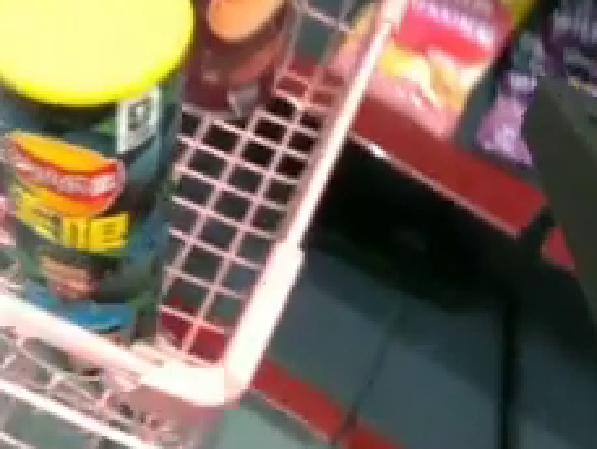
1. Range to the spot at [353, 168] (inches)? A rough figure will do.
The depth is 43in.
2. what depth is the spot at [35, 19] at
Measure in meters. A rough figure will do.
Around 0.26m.
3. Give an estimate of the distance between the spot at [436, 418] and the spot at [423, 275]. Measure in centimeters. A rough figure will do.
Somewhere around 17cm.
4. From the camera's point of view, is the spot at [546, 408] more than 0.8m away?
yep
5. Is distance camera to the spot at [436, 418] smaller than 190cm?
yep
